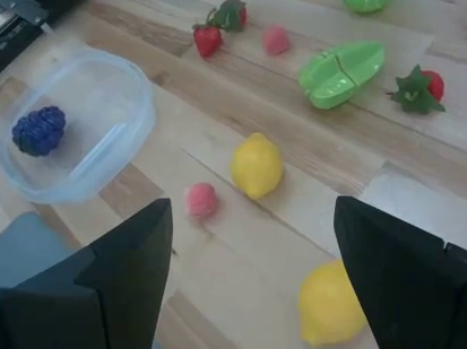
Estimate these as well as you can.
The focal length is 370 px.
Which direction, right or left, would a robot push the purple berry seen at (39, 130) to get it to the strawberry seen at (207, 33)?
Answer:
Right.
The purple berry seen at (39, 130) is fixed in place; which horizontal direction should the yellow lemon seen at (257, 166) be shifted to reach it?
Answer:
Left.
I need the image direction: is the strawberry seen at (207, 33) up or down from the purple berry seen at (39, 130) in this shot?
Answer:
Up.
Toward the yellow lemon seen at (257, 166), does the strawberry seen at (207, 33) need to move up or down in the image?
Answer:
Down.
